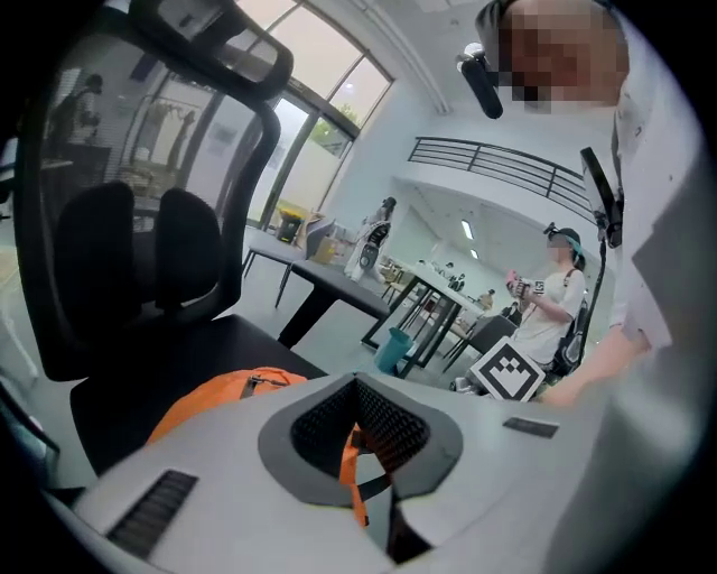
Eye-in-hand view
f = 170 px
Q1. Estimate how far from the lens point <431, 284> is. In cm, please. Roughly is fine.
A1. 97 centimetres

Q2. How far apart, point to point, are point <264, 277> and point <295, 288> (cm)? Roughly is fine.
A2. 35 centimetres

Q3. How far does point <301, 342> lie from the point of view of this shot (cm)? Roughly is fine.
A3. 114 centimetres

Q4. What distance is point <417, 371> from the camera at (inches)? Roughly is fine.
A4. 57 inches

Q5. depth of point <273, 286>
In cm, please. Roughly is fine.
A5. 158 centimetres

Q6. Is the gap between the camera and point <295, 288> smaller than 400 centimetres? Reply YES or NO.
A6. YES

